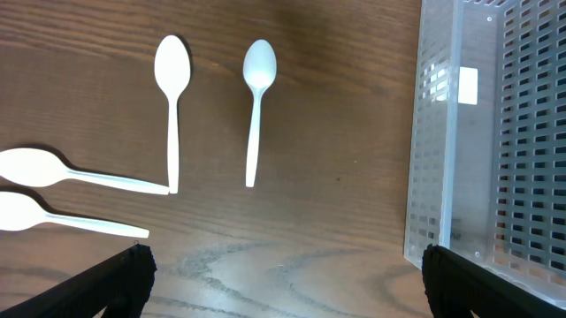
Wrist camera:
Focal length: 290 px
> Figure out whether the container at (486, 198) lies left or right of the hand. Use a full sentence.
Relative to the end effector, the container at (486, 198) falls on the right.
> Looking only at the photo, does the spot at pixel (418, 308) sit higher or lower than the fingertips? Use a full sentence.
In the photo, the spot at pixel (418, 308) appears lower than the fingertips.
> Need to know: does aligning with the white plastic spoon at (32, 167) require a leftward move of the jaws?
yes
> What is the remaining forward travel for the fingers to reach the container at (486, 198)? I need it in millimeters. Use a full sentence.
The gripper's remaining advance to be level with the container at (486, 198) is 217 millimeters.
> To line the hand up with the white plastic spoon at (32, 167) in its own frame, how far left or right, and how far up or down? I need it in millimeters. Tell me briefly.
Shift 261 millimeters left and 64 millimeters down.
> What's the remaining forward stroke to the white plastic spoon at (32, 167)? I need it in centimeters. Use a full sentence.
The approach depth from the fingertips to the white plastic spoon at (32, 167) is about 18.8 centimeters.
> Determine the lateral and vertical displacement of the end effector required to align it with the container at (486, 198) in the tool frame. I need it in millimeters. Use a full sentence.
It's 242 millimeters right and 120 millimeters down in the gripper's frame.
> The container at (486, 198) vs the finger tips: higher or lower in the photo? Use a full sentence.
In the photo, the container at (486, 198) appears higher than the finger tips.
